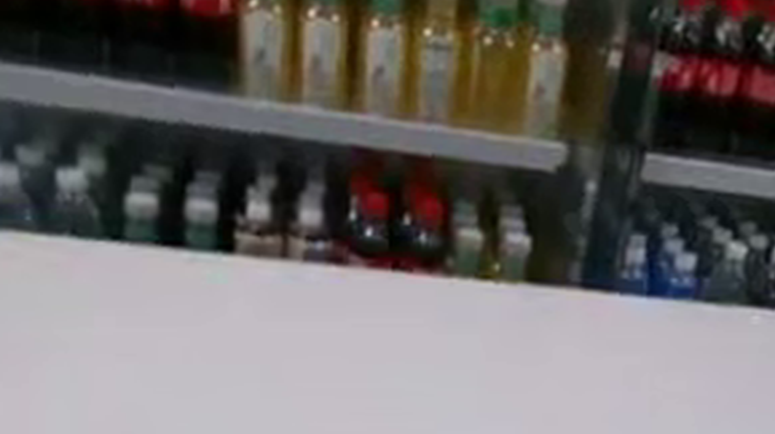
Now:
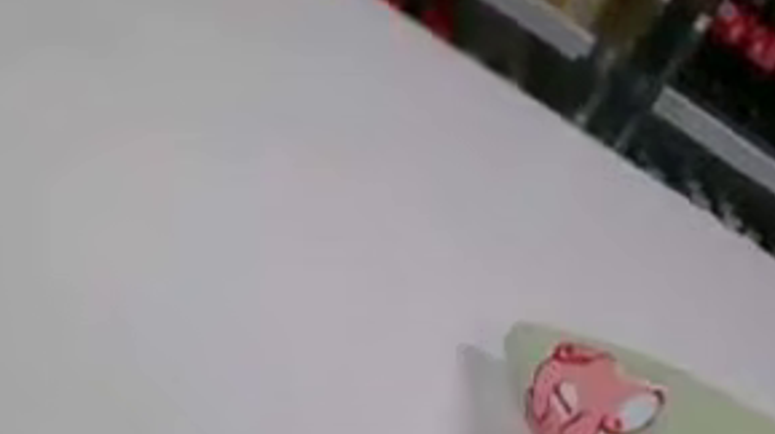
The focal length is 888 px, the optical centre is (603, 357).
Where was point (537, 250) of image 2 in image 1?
out of view
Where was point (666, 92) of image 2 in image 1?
[648, 158]
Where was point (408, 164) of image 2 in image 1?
out of view
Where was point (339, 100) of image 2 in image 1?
[396, 404]
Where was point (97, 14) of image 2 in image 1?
out of view
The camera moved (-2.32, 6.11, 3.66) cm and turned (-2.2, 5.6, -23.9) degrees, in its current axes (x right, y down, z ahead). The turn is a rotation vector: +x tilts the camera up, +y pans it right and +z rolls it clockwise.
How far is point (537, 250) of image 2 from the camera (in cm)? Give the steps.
Match in image 1: out of view, so can't triangulate
Estimated depth ≈ 36.2 cm
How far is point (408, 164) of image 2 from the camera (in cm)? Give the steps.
Match in image 1: out of view, so can't triangulate
Estimated depth ≈ 34.7 cm
